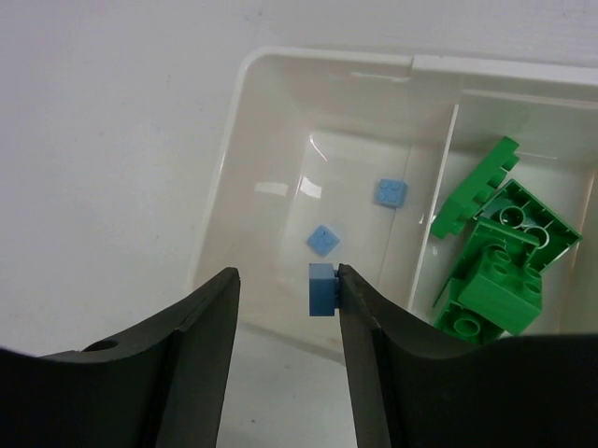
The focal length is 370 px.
Prompt: From the camera's point of view, is the tiny light-blue plastic brick seen at 323,288 or the point seen at 317,59 farther away?
Response: The point seen at 317,59

Prompt: Give me the depth of the point at 26,51. A rough figure will do.
Response: ~371 mm

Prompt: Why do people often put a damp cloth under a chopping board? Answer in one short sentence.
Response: It stops the board from sliding around while they cut.

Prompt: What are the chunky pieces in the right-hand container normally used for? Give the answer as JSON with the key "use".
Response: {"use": "Joining together to build toy models"}

Prompt: Kindly provide the distance between the tiny light-blue plastic brick seen at 323,288 and the point seen at 317,59. A rough figure will do.
Response: ~113 mm

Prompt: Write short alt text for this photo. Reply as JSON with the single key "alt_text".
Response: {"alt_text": "A black gripper holds a small piece above a white plastic container, beside another container of toy bricks."}

Prompt: Where along the depth axis is the point at 394,67, counting from the camera? A rough figure will do.
Response: ~171 mm

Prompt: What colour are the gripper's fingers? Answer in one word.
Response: Black

